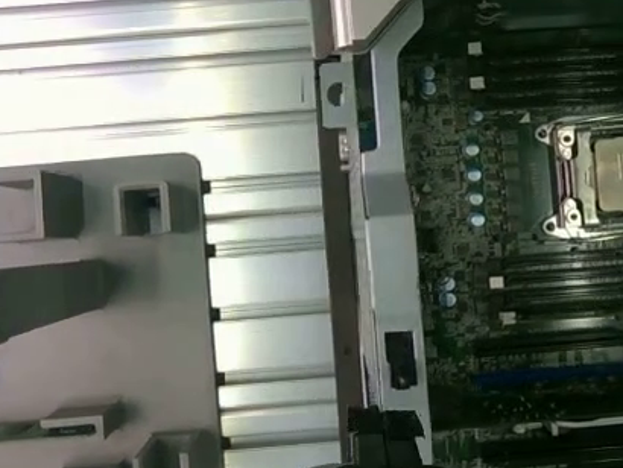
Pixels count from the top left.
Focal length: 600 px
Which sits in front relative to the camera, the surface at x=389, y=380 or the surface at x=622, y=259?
The surface at x=389, y=380
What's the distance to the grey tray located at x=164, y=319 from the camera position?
About 0.374 meters
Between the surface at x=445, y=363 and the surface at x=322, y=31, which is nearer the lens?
The surface at x=322, y=31
